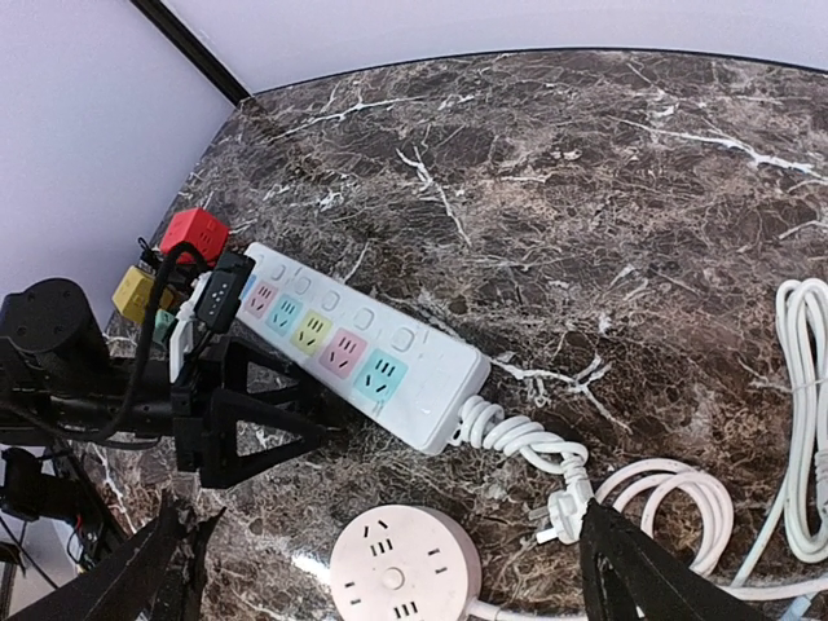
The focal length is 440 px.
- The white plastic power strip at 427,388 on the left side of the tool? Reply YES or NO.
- NO
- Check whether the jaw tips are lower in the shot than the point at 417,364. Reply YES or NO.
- YES
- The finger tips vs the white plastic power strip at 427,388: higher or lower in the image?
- lower
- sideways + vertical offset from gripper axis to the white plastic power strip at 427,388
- 0.6 inches right; 3.4 inches down
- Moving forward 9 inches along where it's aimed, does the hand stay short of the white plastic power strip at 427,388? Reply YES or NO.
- NO
